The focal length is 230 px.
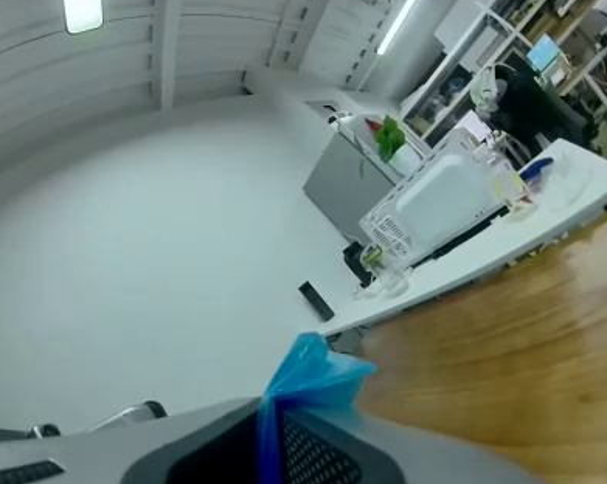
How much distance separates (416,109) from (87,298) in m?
4.092

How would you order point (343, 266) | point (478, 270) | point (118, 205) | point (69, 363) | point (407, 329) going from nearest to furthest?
point (478, 270) → point (407, 329) → point (69, 363) → point (118, 205) → point (343, 266)

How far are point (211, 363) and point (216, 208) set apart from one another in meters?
0.835

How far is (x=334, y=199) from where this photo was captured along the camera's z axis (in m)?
1.476

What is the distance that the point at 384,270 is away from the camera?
27.58 inches

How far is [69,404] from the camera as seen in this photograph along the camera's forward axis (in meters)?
0.508

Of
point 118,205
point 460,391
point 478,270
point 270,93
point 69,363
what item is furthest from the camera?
point 270,93

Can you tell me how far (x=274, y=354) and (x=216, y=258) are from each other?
556 millimetres

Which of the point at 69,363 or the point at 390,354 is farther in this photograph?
the point at 69,363

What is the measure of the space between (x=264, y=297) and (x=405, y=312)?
2.326 ft

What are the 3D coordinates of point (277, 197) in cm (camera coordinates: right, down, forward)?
(-16.5, -28.6, 149.8)

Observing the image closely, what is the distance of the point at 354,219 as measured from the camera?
144.0cm

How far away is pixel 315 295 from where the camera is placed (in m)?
1.119

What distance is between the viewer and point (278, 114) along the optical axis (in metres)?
2.058

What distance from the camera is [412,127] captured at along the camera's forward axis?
3197mm

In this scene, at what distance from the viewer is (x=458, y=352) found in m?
0.310

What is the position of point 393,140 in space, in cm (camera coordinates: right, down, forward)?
(30.6, -34.6, 77.0)

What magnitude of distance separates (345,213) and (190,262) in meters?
0.950

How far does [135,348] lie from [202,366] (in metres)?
0.302

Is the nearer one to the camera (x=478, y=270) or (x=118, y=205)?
(x=478, y=270)

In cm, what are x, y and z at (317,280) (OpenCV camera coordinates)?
(8.1, 21.2, 130.4)

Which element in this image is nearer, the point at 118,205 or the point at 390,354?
the point at 390,354

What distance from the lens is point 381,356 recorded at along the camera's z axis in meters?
0.485
